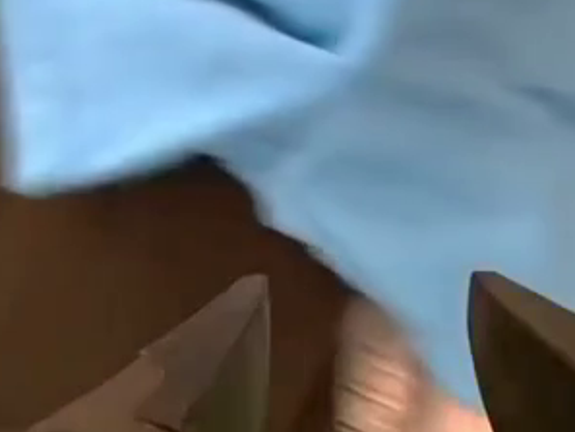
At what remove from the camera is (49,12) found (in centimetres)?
22.6

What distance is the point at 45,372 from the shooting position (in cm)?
22.8

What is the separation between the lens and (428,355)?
9.06 inches

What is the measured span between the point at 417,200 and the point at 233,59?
0.273 feet

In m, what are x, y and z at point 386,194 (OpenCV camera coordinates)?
(0.036, -0.008, 0.228)

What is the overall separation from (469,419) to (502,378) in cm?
14.5

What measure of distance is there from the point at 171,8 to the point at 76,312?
4.43 inches

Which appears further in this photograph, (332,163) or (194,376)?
(332,163)

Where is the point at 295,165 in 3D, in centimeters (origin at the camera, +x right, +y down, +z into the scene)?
(0.3, -1.7, 21.9)

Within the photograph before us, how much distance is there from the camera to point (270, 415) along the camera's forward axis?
0.218 m

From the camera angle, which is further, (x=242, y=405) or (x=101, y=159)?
(x=101, y=159)

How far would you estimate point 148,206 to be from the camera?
0.230 metres

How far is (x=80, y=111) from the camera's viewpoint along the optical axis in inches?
8.72

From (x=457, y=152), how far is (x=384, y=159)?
3.0cm

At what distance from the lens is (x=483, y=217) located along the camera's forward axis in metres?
0.237

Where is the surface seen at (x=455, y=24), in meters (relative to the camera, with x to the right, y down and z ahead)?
(0.059, -0.068, 0.220)

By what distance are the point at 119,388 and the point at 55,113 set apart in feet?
0.581

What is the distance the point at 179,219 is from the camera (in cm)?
22.8

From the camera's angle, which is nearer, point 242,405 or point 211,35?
point 242,405

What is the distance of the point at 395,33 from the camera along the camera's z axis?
21.1 centimetres

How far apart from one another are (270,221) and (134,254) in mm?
50
